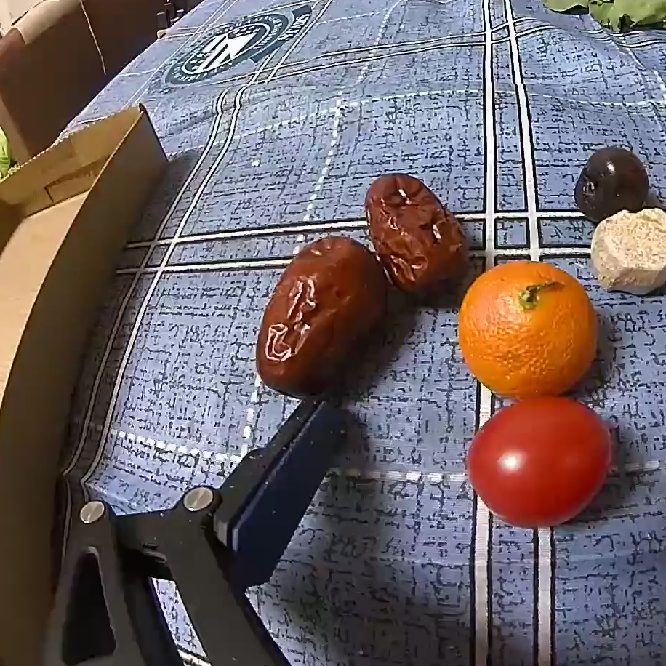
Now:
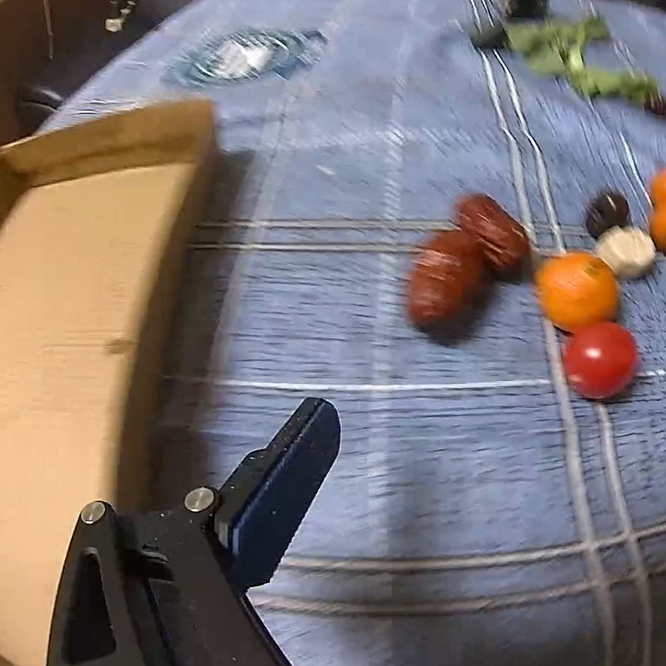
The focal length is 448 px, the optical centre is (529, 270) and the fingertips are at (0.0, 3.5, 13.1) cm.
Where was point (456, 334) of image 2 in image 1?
[346, 392]
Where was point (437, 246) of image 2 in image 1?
[302, 268]
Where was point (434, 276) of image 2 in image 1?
[282, 318]
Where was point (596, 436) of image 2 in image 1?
[527, 576]
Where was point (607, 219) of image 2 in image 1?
[608, 197]
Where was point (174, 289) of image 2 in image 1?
[83, 324]
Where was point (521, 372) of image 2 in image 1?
[426, 459]
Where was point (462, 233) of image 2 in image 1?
[350, 243]
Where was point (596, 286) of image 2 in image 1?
[536, 325]
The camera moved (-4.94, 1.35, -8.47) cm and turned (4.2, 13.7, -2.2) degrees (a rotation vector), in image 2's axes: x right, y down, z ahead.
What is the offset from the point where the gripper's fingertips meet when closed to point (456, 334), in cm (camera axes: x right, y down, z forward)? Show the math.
Same point in image 1: (346, 392)
Lens distortion: significant, but it mostly cancels in the depth
Without the rotation = (346, 392) rotated by (-4.2, -13.7, 2.2) degrees = (191, 438)
Shift in x = 191 - 456 = -265 px
Pixels from centre = 191 - 529 = -338 px
Depth = (focal length · move right - pixels from centre · move ahead) / shift = (448 · (-4.94) - (-338) · (-8.47)) / (-265) = (-2213.12 - 2862.86) / (-265) = -5075.98 / (-265) = 19.2 cm
Right of the camera = (x - centre x) · depth / focal length = (456 - 529) · 19.2 / 448 = -3.1 cm
Down from the camera = (y - centre y) · depth / focal length = (334 - 270) · 19.2 / 448 = 2.7 cm
From the fingertips = (right, down, depth) - fingertips = (-3.1, 2.7, 19.2) - (0.0, 3.5, 13.1) = (-3.1, -0.8, 6.1) cm
Between the fingers? no
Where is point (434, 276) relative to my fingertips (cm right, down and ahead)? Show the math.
Same point in image 1: (282, 318)
Lens distortion: significant, but it mostly cancels in the depth
Without the rotation = (282, 318) rotated by (-4.2, -13.7, 2.2) degrees = (110, 350)
Shift in x = 110 - 434 = -324 px
Pixels from centre = 110 - 529 = -419 px
Depth = (focal length · move right - pixels from centre · move ahead) / shift = (448 · (-4.94) - (-419) · (-8.47)) / (-324) = (-2213.12 - 3548.93) / (-324) = -5762.05 / (-324) = 17.8 cm
Right of the camera = (x - centre x) · depth / focal length = (434 - 529) · 17.8 / 448 = -3.8 cm
Down from the camera = (y - centre y) · depth / focal length = (276 - 270) · 17.8 / 448 = 0.2 cm
From the fingertips = (right, down, depth) - fingertips = (-3.8, 0.2, 17.8) - (0.0, 3.5, 13.1) = (-3.8, -3.3, 4.7) cm
Between the fingers? no
